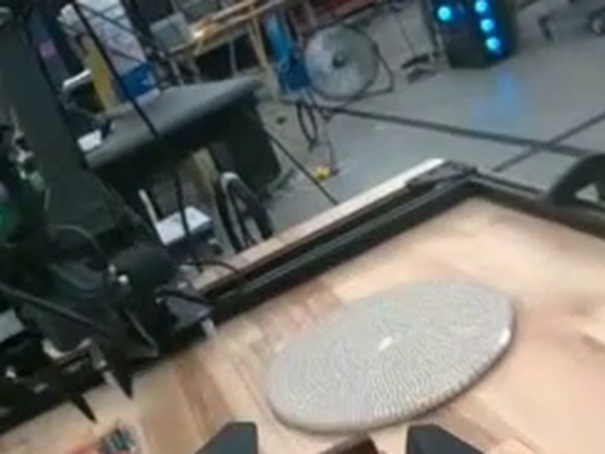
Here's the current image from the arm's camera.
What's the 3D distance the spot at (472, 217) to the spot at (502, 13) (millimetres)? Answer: Estimated: 4481 millimetres.
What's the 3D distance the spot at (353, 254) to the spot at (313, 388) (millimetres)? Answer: Estimated: 260 millimetres.
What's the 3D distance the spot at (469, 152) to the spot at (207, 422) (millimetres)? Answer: Estimated: 3393 millimetres.
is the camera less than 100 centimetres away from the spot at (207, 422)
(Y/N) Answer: Y
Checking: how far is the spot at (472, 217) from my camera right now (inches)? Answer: Roughly 31.9 inches from the viewpoint.
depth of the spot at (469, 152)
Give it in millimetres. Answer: 3870 millimetres from the camera.
